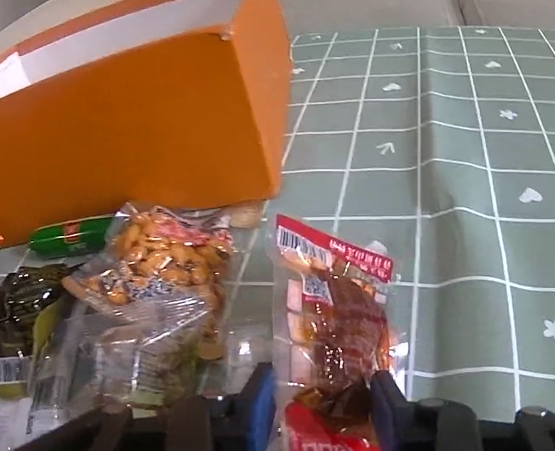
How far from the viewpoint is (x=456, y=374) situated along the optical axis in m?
0.18

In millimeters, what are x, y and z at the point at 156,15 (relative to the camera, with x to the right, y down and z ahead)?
(-125, -212, 429)

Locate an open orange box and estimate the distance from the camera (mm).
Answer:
[106,139], 278 mm

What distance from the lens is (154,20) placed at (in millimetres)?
433

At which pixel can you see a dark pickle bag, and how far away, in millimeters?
[24, 309], 238 millimeters

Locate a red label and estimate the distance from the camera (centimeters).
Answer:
[332, 316], 14.9 centimeters

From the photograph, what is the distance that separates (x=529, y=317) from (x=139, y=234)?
20.8 centimetres

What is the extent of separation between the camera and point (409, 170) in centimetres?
29.9

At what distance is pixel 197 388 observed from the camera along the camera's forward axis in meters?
0.21

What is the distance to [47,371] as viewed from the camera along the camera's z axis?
225mm

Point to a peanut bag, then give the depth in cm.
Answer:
[157, 265], 24.1 cm

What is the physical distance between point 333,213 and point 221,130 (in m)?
0.08

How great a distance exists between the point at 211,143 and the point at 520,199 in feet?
0.62

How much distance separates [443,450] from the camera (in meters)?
0.07

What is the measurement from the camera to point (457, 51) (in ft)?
1.42

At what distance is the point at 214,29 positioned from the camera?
0.766 feet

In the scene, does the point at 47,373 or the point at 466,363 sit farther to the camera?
the point at 47,373

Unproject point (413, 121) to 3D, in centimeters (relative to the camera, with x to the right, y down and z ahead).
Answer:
(10.2, -8.1, 34.2)

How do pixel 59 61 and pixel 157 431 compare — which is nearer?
pixel 157 431

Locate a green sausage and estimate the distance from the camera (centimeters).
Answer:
(72, 235), 30.0 centimeters

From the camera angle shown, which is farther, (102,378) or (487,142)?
(487,142)

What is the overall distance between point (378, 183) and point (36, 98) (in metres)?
0.23
